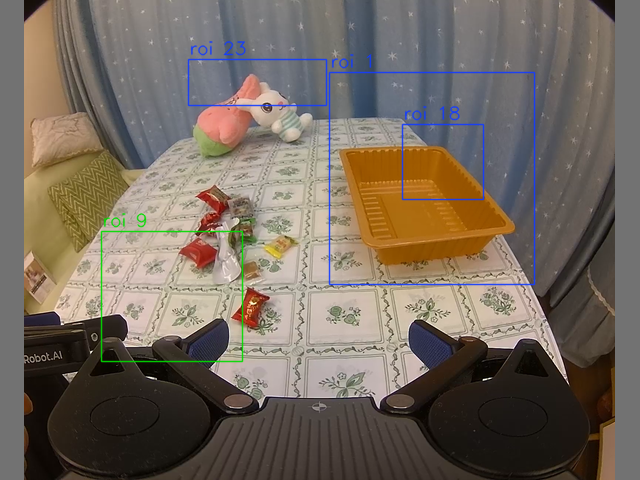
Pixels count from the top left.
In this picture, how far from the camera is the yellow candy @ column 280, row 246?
About 388 millimetres.
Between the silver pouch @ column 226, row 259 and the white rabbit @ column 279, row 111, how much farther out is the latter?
About 253 millimetres.
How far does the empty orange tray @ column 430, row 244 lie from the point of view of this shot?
About 318 millimetres.
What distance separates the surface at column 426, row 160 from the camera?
About 485 millimetres.
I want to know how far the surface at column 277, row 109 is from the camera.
About 621 millimetres.
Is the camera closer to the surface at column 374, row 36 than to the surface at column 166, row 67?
Yes.
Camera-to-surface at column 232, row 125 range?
About 582 millimetres.
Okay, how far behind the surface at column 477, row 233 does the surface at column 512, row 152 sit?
About 425 millimetres.
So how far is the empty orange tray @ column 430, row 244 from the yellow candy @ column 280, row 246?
About 203 millimetres.
